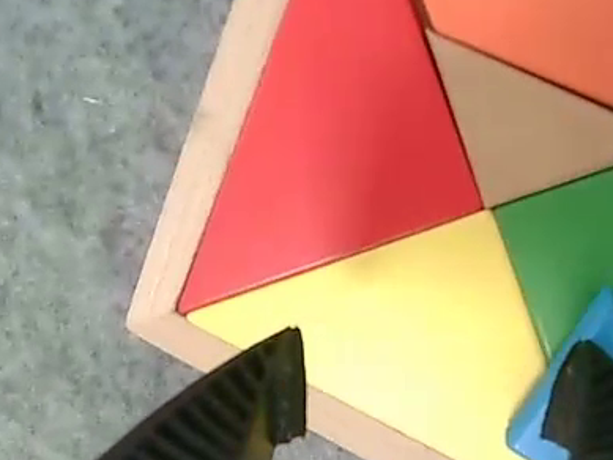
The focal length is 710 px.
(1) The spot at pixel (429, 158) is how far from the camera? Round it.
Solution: 15 cm
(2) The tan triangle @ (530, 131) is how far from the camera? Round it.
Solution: 14 cm
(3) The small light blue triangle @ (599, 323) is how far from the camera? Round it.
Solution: 14 cm
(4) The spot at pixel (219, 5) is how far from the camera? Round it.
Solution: 16 cm
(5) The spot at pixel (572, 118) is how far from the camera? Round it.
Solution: 14 cm
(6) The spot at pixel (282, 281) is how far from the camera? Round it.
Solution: 17 cm
